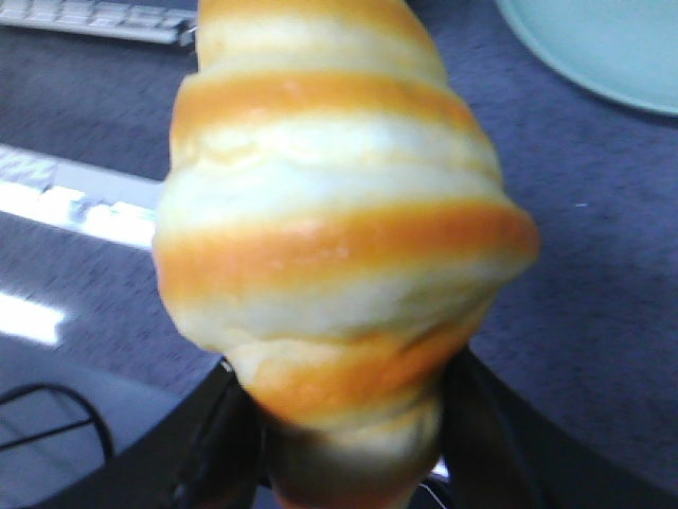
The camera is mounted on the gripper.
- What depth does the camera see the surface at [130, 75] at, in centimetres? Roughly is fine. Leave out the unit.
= 36
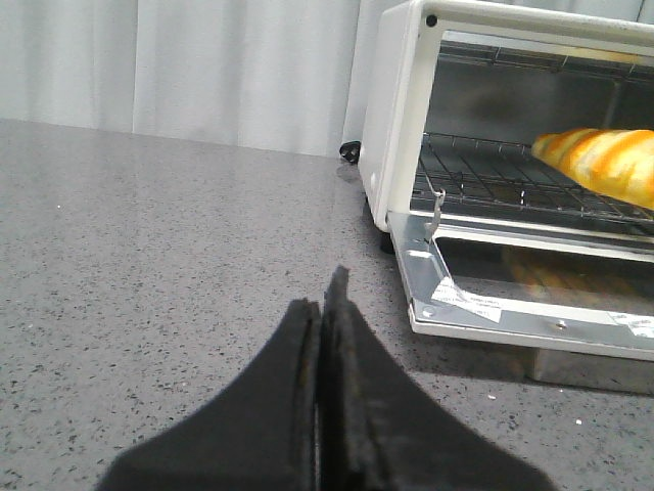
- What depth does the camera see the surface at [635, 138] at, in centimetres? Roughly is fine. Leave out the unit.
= 38
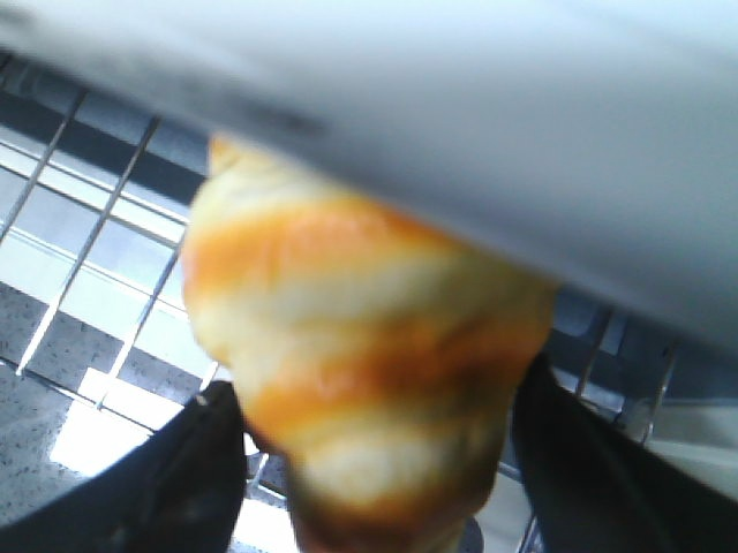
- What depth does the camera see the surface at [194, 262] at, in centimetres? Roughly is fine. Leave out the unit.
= 10
